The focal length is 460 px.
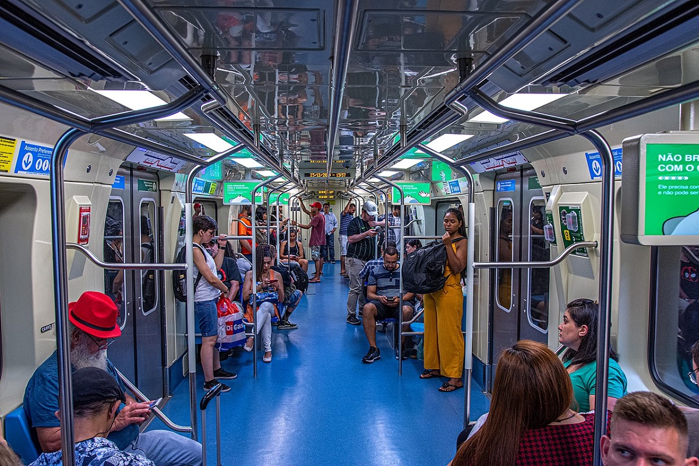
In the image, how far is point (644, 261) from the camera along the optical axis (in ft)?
10.4

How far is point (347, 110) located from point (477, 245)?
3.29 metres

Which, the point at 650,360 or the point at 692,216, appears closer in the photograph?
the point at 692,216

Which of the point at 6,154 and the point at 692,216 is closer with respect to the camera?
the point at 692,216

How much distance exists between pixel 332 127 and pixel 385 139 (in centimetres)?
138

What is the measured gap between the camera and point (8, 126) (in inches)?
102

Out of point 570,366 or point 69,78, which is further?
point 570,366

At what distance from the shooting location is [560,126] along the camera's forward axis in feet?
5.29

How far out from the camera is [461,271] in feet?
17.1

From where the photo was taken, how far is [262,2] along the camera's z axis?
1567mm

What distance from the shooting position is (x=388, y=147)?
17.4 feet

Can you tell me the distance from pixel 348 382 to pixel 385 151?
9.20ft

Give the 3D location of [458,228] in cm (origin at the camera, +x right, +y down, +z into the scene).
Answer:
(120, -5, 510)

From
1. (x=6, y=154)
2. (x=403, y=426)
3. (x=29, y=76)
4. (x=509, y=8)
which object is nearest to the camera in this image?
(x=509, y=8)

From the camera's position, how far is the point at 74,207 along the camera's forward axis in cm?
344

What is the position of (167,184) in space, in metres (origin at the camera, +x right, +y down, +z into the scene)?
(-2.20, -0.59, 5.59)

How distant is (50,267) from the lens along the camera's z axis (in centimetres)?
306

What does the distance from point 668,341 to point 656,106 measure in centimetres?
254

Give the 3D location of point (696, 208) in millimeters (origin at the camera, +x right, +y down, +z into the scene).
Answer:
(1356, -94, 1806)

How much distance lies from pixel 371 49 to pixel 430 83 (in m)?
0.68

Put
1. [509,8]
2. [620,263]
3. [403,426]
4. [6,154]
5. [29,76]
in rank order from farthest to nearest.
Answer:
[403,426]
[620,263]
[6,154]
[29,76]
[509,8]

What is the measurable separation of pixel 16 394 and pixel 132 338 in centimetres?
207

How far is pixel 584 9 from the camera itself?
1.44 m
